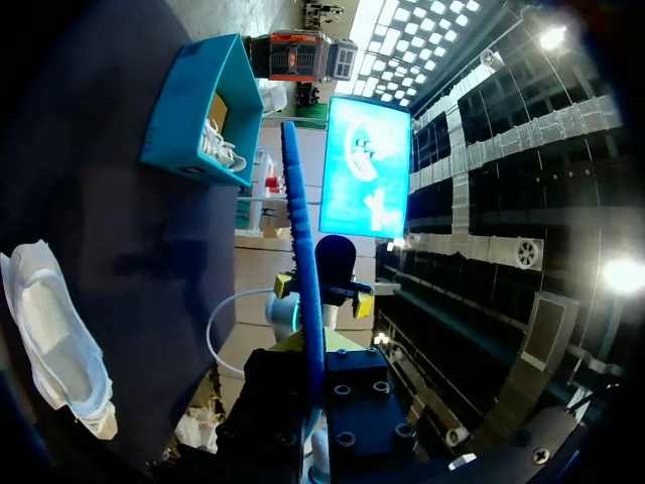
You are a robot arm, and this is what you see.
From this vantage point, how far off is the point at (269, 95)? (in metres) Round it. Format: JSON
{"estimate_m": 1.7}
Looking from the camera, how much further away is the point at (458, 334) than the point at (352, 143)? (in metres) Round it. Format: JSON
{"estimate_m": 2.4}
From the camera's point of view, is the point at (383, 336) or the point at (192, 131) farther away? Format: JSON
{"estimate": "point at (383, 336)"}
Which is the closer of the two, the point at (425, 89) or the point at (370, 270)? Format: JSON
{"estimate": "point at (370, 270)"}
